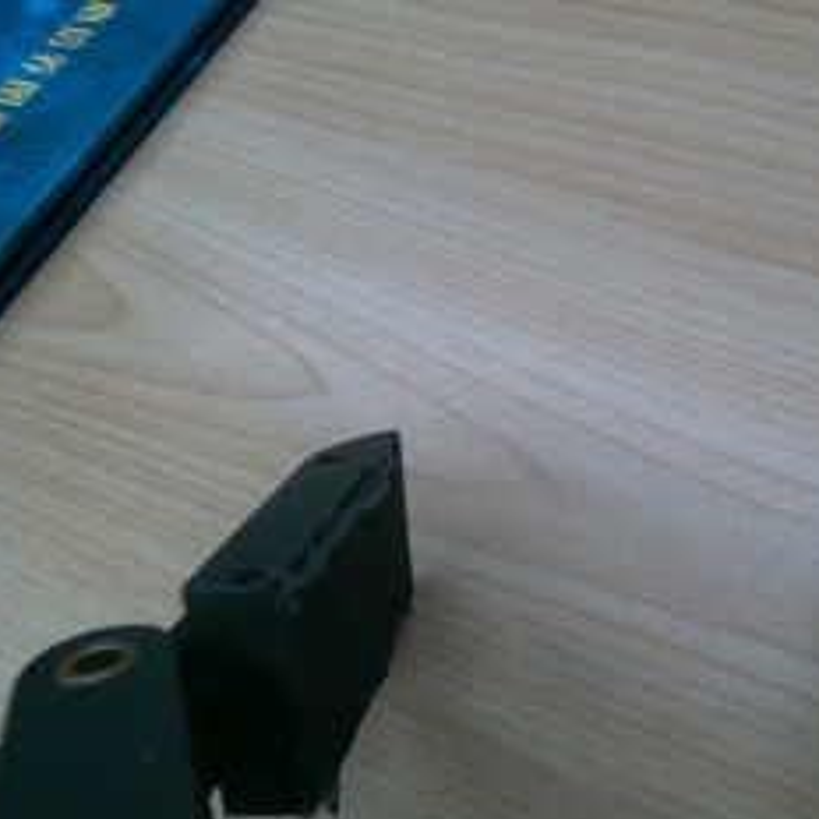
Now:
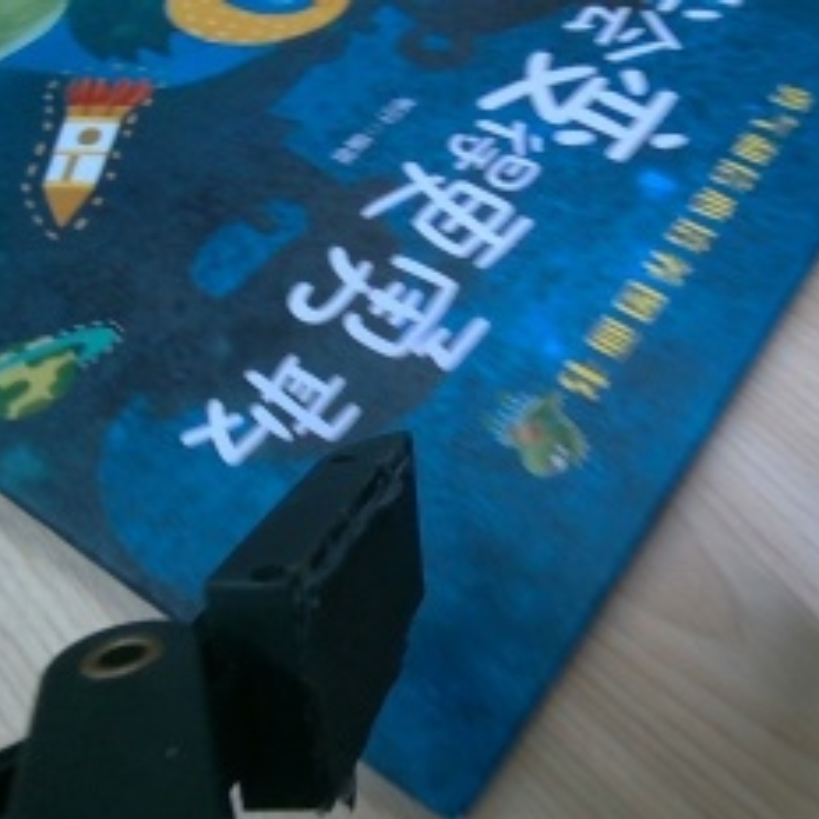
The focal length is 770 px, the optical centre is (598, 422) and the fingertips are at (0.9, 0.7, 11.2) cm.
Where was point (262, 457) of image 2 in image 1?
out of view
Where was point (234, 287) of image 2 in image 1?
out of view
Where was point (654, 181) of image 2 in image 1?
[40, 5]
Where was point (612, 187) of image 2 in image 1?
out of view
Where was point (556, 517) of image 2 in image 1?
out of view
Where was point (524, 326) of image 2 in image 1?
out of view
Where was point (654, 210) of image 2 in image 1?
[38, 25]
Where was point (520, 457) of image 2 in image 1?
out of view
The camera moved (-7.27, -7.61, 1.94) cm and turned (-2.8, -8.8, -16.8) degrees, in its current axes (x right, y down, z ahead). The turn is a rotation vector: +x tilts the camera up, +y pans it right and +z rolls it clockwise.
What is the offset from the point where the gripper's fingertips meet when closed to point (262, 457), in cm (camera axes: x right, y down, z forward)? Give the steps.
Same point in image 1: out of view, so can't triangulate
Depth ≈ 11.5 cm
Right of the camera = (x − centre x) × depth / focal length = (262 − 598) × 11.5 / 770 = -5.0 cm
Down from the camera = (y − centre y) × depth / focal length = (457 − 422) × 11.5 / 770 = 0.5 cm
Offset = (right, down, depth) − fingertips = (-5.0, 0.5, 11.5) − (0.9, 0.7, 11.2) = (-5.9, -0.2, 0.3) cm
Would the fingertips close on that exact spot? no
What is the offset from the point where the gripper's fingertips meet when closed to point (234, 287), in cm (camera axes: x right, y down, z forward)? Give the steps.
Same point in image 1: out of view, so can't triangulate
Depth ≈ 13.9 cm
Right of the camera = (x − centre x) × depth / focal length = (234 − 598) × 13.9 / 770 = -6.6 cm
Down from the camera = (y − centre y) × depth / focal length = (287 − 422) × 13.9 / 770 = -2.4 cm
Offset = (right, down, depth) − fingertips = (-6.6, -2.4, 13.9) − (0.9, 0.7, 11.2) = (-7.5, -3.1, 2.7) cm
Would the fingertips close on that exact spot? no
